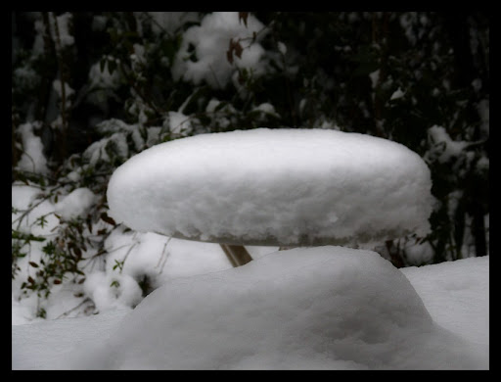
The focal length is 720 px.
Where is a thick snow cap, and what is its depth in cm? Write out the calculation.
Pixel: (275, 187)
Edge pixels: (108, 190), (428, 190)
Span in pixels = 428 - 108 = 320 px
Actual span ≈ 107.0 cm
Distance = focal length × actual span / span in pixels = 720 × 107.0 / 320 = 240.8 cm
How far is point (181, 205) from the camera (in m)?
2.39
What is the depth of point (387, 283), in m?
1.80
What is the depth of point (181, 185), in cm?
239.9
